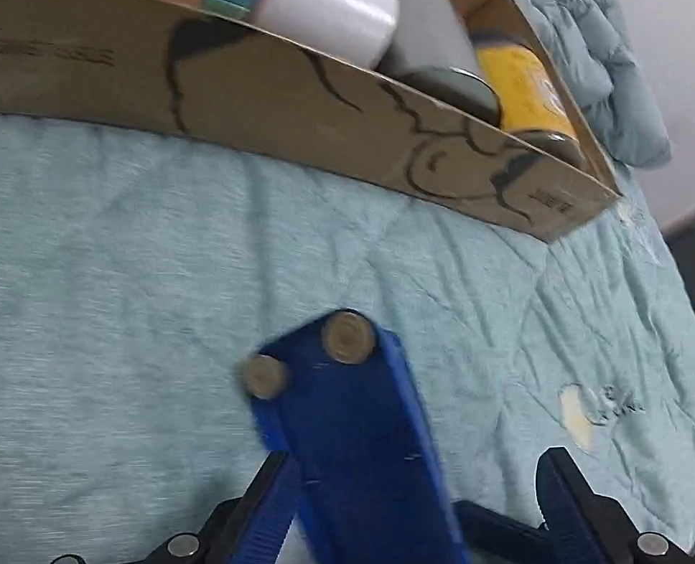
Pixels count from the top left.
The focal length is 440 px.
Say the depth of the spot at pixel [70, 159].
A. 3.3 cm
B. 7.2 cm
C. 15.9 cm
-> C.
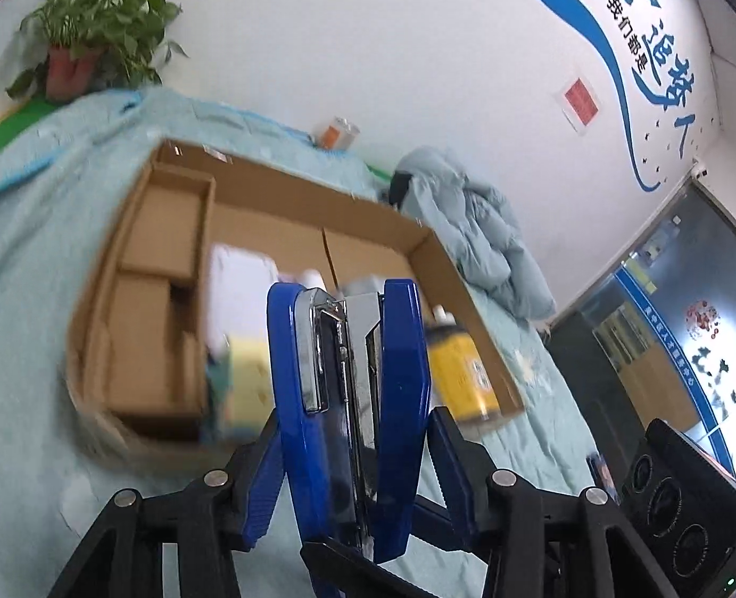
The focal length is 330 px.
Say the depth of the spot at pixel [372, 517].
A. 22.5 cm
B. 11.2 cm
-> B.
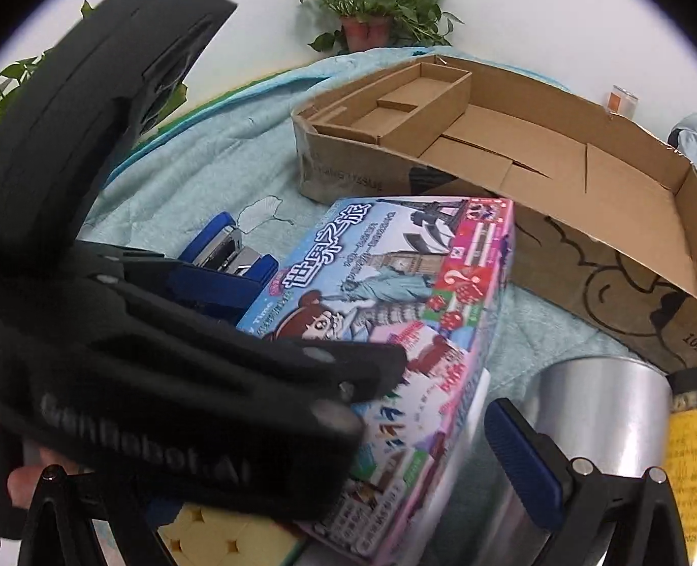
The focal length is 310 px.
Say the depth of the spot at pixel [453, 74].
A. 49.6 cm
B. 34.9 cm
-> B.
